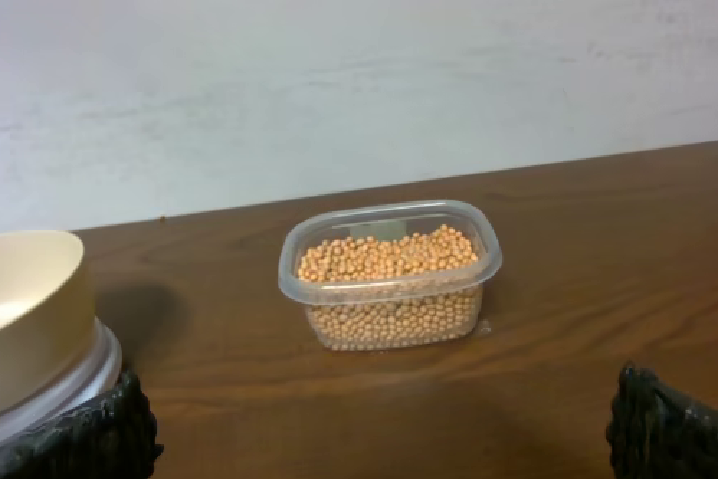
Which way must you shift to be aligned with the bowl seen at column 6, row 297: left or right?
My answer: left.
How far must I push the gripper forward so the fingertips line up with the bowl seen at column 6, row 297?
25.2 cm or so.
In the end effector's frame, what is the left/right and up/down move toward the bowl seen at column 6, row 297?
Go 29.9 cm to the left and 11.4 cm down.
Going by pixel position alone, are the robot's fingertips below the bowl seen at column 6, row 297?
Yes.
